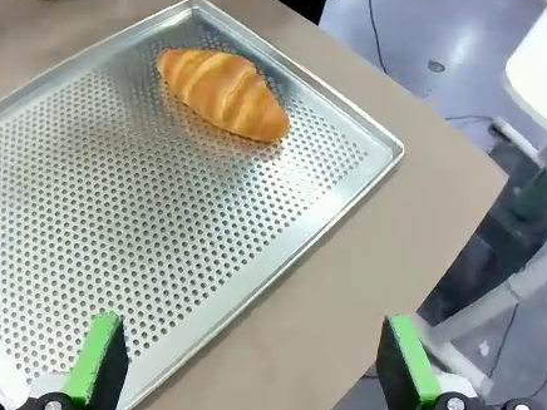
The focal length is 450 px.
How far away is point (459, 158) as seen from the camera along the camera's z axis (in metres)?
0.444

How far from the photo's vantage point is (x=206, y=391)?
0.299 m

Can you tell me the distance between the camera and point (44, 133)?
38.2cm

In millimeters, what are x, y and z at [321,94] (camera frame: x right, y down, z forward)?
(49, -111, 450)

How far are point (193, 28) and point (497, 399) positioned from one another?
1.339 metres

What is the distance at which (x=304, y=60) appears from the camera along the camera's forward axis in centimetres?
47.9

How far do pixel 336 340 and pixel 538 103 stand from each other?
16.84 inches

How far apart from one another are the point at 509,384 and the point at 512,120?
3.814 feet

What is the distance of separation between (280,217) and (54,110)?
9.43 inches

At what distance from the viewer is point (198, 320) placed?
321 millimetres

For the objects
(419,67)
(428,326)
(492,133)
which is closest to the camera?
(428,326)

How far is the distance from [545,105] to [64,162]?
1.887 ft

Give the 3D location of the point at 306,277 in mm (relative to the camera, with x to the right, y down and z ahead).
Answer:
(26, 57, 353)

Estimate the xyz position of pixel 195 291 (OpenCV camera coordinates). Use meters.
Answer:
(-0.058, 0.065, 0.334)

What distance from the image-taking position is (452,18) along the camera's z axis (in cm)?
215.9

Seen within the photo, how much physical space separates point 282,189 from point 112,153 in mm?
154

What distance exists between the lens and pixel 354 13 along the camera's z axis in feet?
6.636

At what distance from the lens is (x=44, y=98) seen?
1.319 feet

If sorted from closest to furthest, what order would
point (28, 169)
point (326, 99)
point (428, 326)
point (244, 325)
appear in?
point (244, 325), point (28, 169), point (326, 99), point (428, 326)

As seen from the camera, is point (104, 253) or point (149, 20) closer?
point (104, 253)

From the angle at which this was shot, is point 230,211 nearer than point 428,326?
Yes

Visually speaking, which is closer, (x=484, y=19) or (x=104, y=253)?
(x=104, y=253)

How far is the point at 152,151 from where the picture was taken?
0.390 meters
